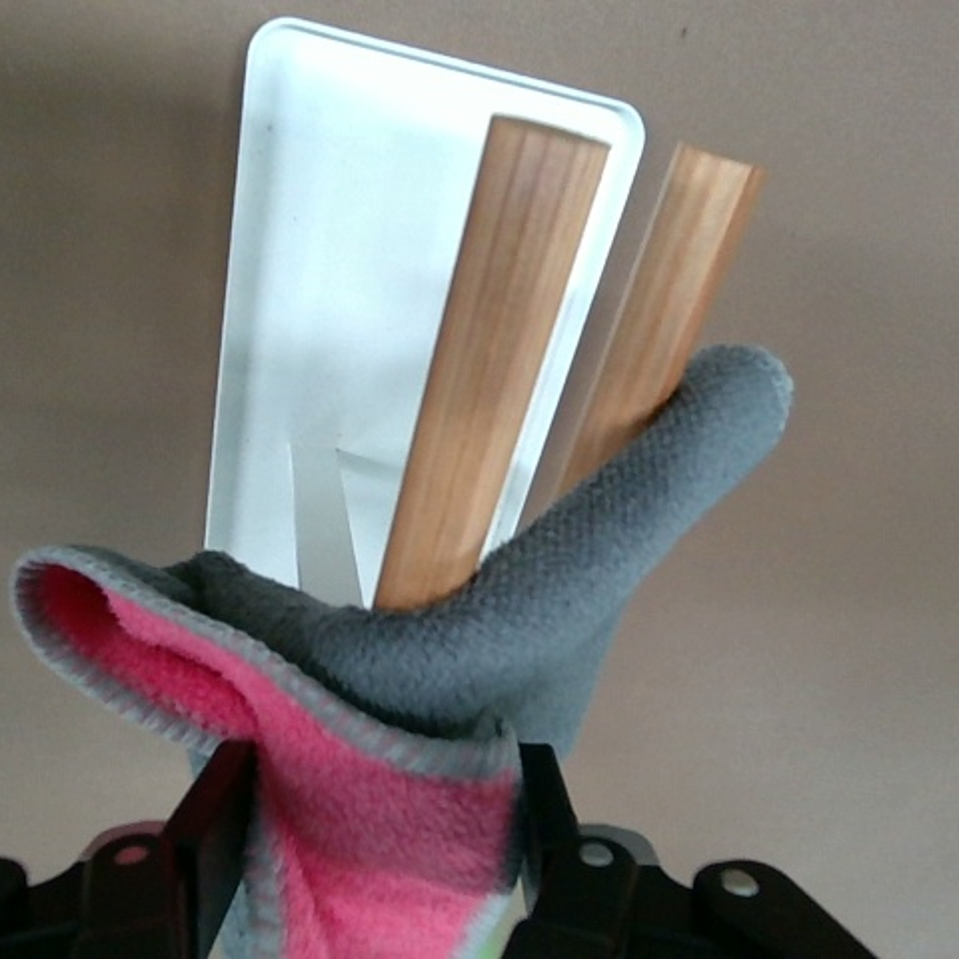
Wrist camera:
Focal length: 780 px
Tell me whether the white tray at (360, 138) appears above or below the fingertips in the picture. above
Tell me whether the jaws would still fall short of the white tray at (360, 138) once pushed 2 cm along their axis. yep
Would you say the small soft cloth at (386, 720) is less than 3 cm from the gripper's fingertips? nope
